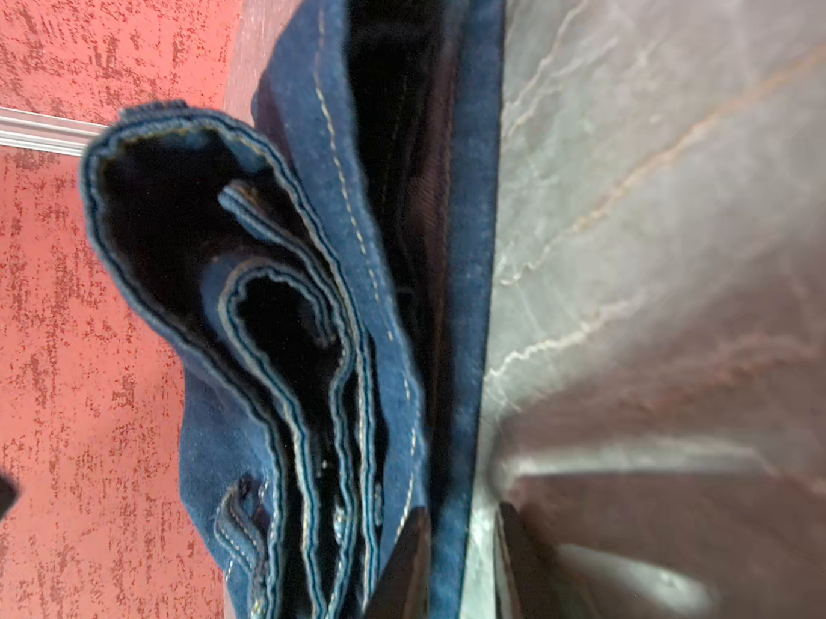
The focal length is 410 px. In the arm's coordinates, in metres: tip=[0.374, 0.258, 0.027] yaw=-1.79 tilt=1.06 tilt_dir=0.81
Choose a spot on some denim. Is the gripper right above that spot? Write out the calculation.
Denim: pixel (293, 243)
Spot straight below the gripper: (495, 511)
Gap right in the image ≈ -0.030 m
Gap up in the image ≈ 0.064 m
Image right, in the arm's axes = (cos(yaw), sin(yaw)) = (cos(-1.79), sin(-1.79)) = (-0.217, -0.976)
Image up, in the arm's axes = (-sin(yaw), cos(yaw)) = (0.976, -0.217)
Move = gap right × image right + gap up × image up = -0.030 × (-0.217, -0.976) + 0.064 × (0.976, -0.217) = (0.069, 0.015) m
New position = tip + move = (0.374, 0.258) + (0.069, 0.015) = (0.443, 0.273) m
Distance to move = √(0.069² + 0.015²) = 0.071 m
Lined up (within 0.02 m)? 0.071 ≥ 0.02, so no
